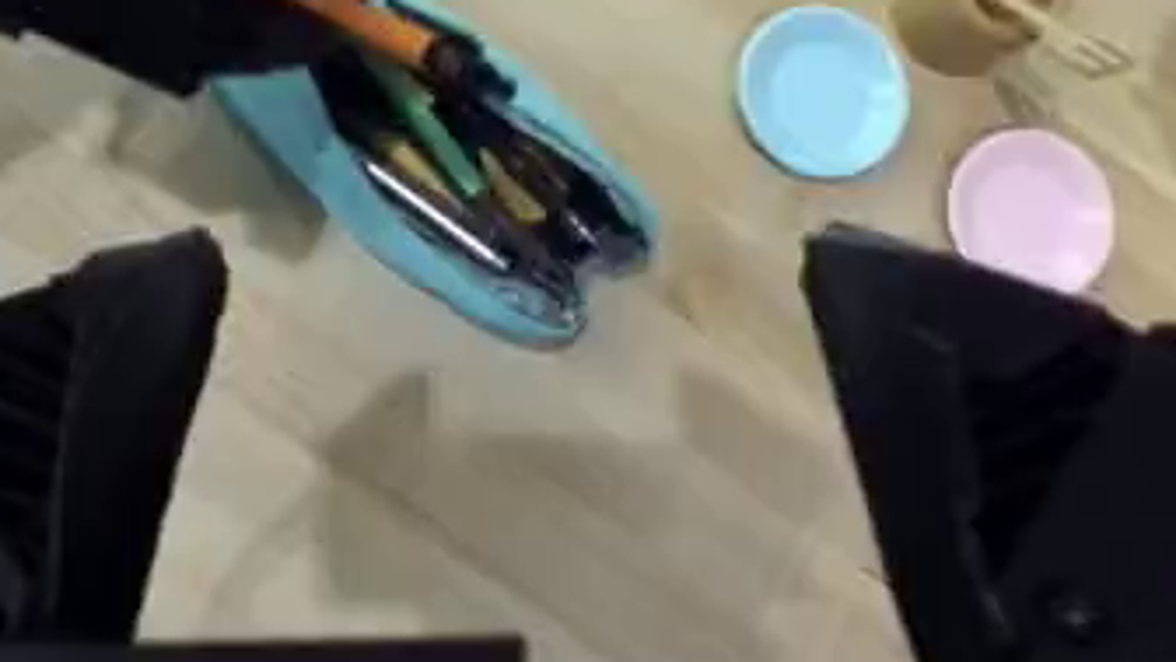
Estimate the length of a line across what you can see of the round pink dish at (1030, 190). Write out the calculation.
True size ≈ 7.8 cm
Opposite edges: (953, 176), (1115, 234)
Size in pixels = √((1115 − 953)² + (234 − 176)²) = 172 px
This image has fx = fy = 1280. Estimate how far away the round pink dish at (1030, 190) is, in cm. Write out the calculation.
Distance = focal length × true size / size in pixels = 1280 × 7.8 / 172 = 58.0 cm
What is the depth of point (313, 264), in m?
0.546
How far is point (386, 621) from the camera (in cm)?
52.4
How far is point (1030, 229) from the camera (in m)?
0.582
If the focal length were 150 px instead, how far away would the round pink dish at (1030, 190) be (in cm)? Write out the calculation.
Distance = focal length × true size / size in pixels = 150 × 7.8 / 172 = 6.8 cm
